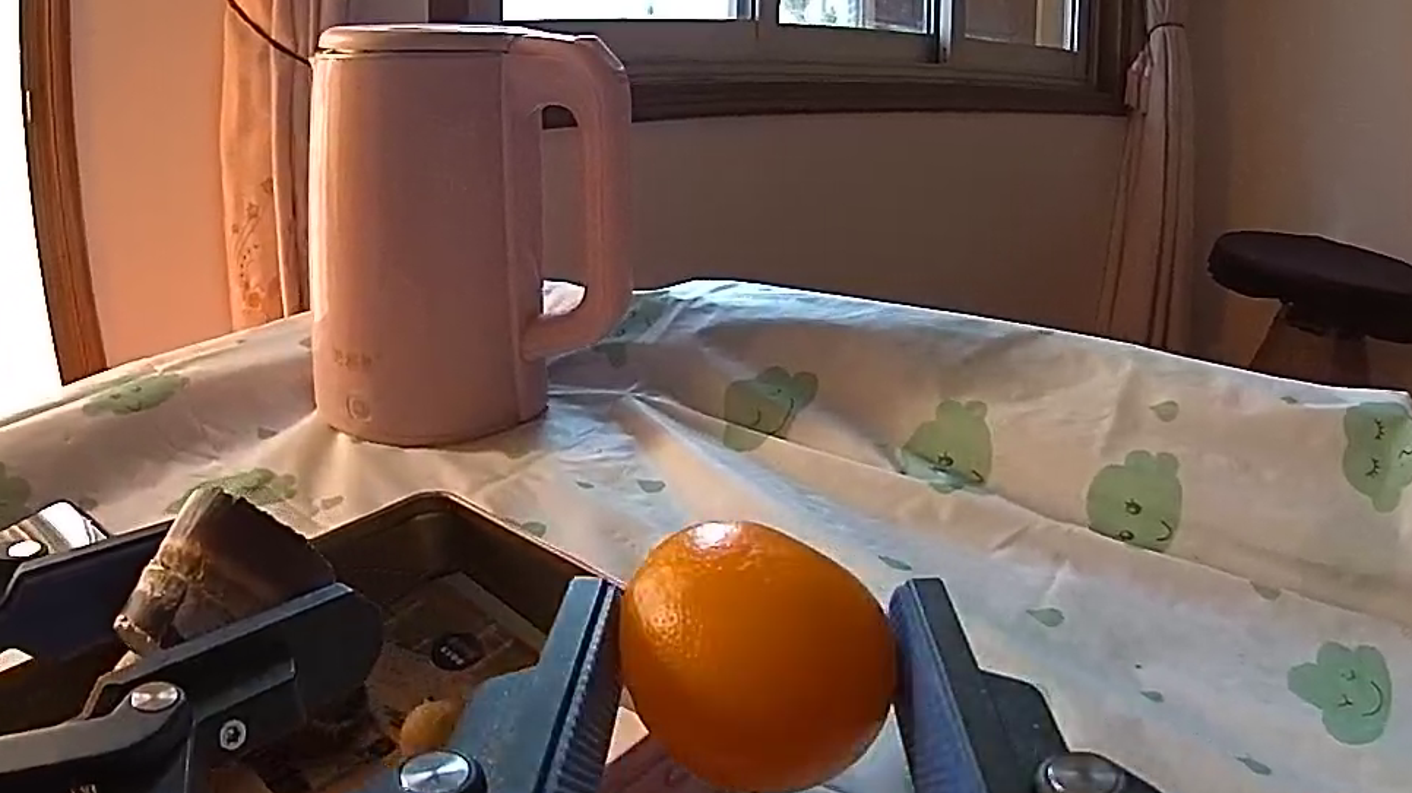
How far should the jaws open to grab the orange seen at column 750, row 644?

Roughly 37 mm.

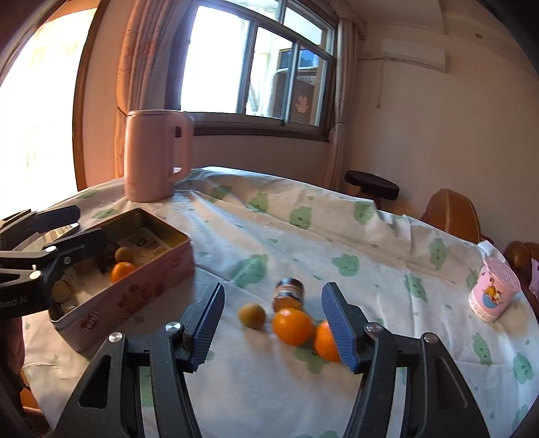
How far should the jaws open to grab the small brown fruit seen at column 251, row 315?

Roughly 28 mm.

